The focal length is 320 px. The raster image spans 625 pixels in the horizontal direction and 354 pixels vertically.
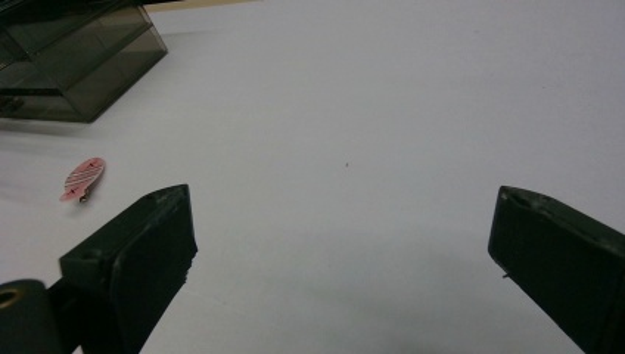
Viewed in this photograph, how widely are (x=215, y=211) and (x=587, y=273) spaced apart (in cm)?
17.3

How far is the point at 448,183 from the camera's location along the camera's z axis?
16.9 cm

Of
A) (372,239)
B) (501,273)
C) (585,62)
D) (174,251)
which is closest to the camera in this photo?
(174,251)

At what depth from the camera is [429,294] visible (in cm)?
13.5

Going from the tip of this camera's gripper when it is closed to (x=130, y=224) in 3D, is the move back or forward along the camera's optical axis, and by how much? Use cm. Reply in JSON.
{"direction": "back", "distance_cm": 4.5}

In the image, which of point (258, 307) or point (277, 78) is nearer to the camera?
point (258, 307)

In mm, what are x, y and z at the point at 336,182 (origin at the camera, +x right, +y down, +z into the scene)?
(14, 3, 187)

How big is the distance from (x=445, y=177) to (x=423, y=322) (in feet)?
0.25

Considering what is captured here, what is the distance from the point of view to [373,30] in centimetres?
30.0

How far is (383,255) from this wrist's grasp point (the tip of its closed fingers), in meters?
0.06

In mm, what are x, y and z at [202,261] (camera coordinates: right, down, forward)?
(-59, 46, 172)

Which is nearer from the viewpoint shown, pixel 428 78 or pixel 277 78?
pixel 428 78

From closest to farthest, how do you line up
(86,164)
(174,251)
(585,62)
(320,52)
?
(174,251) < (585,62) < (86,164) < (320,52)

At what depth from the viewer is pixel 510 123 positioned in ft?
0.61

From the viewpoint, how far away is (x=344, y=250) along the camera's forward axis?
0.16 meters

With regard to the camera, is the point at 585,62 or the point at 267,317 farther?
the point at 585,62

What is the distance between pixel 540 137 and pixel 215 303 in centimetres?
19.2

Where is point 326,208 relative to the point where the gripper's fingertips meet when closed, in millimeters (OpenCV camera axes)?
(-1, 11, 64)

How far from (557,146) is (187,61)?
341 millimetres

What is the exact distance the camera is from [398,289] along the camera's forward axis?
0.456 feet

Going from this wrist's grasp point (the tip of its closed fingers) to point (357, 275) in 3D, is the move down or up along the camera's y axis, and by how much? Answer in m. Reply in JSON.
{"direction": "down", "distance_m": 0.039}

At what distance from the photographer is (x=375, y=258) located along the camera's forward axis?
5.94 inches

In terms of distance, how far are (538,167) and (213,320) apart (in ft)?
0.59

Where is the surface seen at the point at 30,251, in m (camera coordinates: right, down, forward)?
(-0.184, 0.049, 0.208)

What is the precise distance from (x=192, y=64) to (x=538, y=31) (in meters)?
0.32

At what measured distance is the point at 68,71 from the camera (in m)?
0.28

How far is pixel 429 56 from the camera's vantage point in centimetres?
25.1
